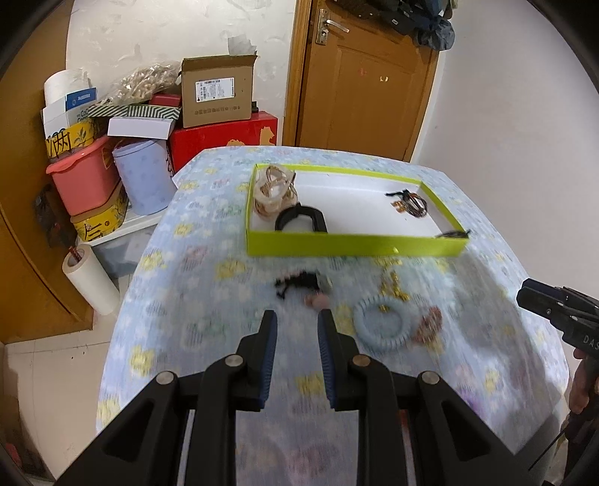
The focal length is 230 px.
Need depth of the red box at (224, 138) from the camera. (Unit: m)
0.704 m

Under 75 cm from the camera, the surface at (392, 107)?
No

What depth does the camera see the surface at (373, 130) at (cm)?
106.7 cm

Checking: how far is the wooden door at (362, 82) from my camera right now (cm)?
83.4 cm

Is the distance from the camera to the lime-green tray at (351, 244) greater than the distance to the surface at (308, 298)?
Yes

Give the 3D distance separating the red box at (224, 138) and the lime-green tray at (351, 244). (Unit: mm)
696 mm

